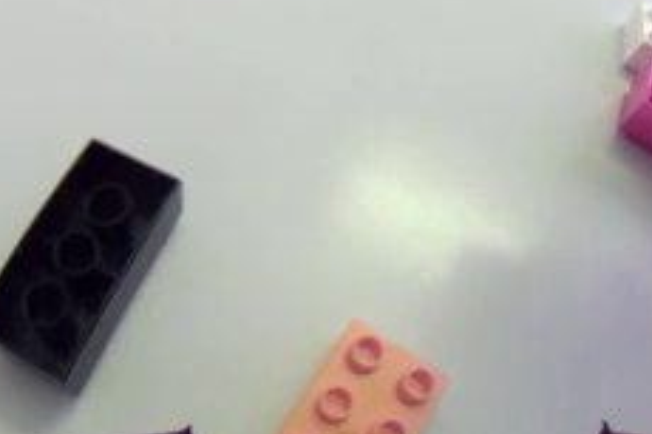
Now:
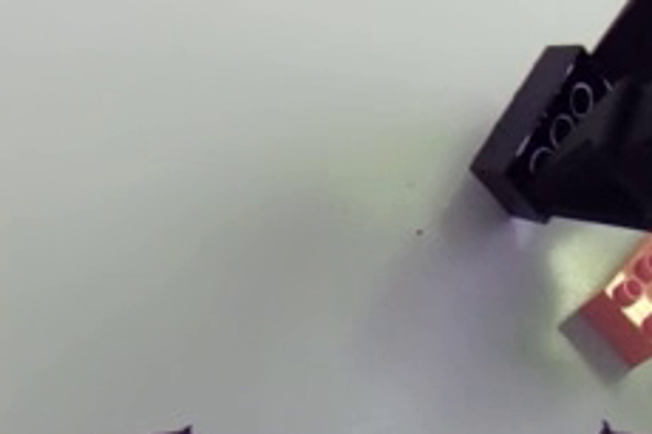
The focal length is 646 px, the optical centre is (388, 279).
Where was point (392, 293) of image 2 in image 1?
out of view
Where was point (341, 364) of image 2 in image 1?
out of view
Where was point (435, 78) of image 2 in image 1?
out of view
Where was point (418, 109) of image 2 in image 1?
out of view
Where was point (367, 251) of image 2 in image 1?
out of view
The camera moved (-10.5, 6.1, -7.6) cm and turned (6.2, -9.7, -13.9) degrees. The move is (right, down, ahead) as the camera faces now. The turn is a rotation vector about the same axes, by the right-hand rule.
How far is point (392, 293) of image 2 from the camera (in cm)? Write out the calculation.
Match in image 1: out of view, so can't triangulate
Depth ≈ 22.3 cm
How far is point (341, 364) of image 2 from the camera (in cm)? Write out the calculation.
Match in image 1: out of view, so can't triangulate
Depth ≈ 20.9 cm
